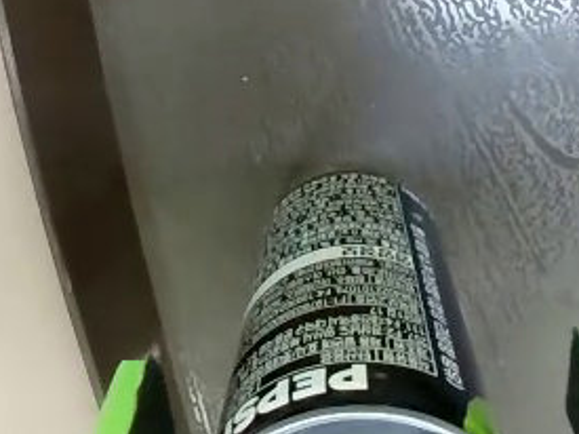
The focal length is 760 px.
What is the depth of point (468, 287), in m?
0.233
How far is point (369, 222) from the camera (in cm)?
17.9
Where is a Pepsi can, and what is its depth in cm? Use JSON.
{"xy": [348, 411], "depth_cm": 11.1}
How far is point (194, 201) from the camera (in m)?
0.222
